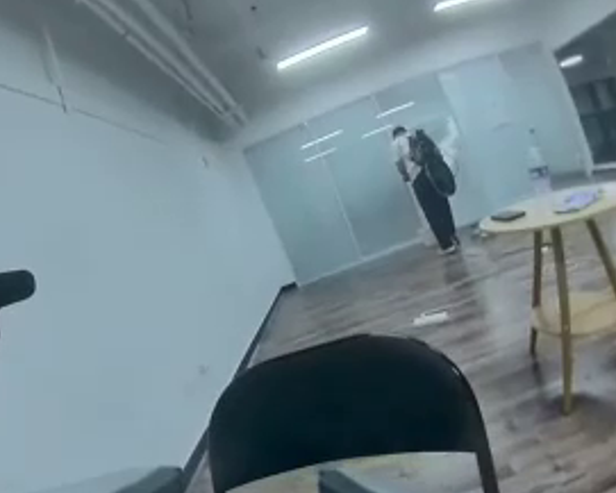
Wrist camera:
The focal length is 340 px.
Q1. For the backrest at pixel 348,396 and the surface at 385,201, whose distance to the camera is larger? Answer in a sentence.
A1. Between the backrest at pixel 348,396 and the surface at 385,201, the more distant from the lens is the surface at 385,201.

